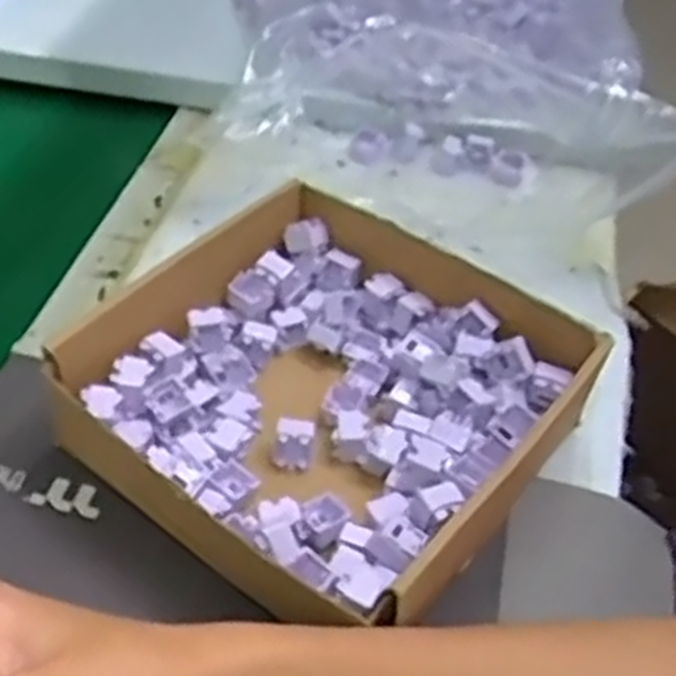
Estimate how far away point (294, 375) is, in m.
0.455
